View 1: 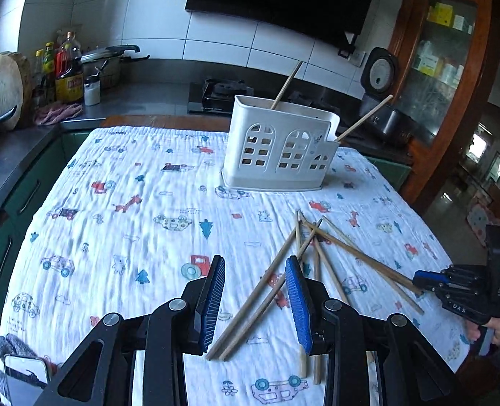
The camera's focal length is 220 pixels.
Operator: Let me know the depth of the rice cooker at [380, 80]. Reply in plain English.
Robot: Along the camera's viewing axis, the rice cooker at [380, 80] is 0.998 m out.
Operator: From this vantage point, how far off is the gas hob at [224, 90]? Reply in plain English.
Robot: The depth of the gas hob at [224, 90] is 0.803 m.
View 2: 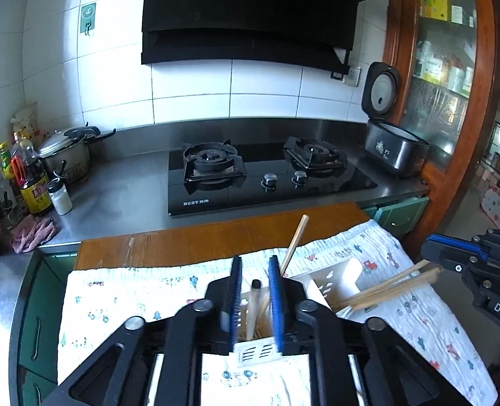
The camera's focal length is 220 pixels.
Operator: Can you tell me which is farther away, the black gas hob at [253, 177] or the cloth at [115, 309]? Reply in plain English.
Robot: Of the black gas hob at [253, 177] and the cloth at [115, 309], the more distant from the viewpoint is the black gas hob.
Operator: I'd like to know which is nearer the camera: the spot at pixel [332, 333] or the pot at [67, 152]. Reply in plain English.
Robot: Between the spot at pixel [332, 333] and the pot at [67, 152], the lens is nearest to the spot at pixel [332, 333].
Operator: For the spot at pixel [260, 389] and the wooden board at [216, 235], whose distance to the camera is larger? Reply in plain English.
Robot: Of the spot at pixel [260, 389] and the wooden board at [216, 235], the one farther from the camera is the wooden board at [216, 235].
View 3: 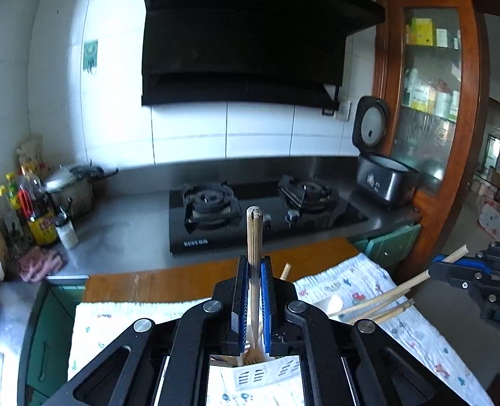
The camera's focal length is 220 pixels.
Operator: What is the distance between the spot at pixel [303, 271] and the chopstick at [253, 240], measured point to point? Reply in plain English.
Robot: The segment joining the spot at pixel [303, 271] and the chopstick at [253, 240] has a length of 0.496 m.
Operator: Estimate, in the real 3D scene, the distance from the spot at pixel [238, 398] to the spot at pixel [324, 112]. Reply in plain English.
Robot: As the crow flies, the spot at pixel [238, 398] to the spot at pixel [324, 112] is 1.194 m.
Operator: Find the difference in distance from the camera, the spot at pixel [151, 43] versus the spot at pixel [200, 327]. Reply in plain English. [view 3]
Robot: From the viewpoint, the spot at pixel [151, 43] is farther than the spot at pixel [200, 327] by approximately 0.545 m.
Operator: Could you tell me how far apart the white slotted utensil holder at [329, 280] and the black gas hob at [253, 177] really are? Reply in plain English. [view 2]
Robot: The direct distance between the white slotted utensil holder at [329, 280] and the black gas hob at [253, 177] works out to 0.515 m.
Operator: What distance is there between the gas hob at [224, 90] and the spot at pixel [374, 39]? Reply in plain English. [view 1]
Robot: Going straight from the gas hob at [224, 90] to the spot at pixel [374, 39] covers 1.046 m.
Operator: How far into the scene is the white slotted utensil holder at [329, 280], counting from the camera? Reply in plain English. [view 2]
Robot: The camera is separated from the white slotted utensil holder at [329, 280] by 0.290 m.
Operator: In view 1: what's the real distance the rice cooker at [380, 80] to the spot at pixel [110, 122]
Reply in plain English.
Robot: Between the rice cooker at [380, 80] and the spot at pixel [110, 122], the distance is 1.332 m.
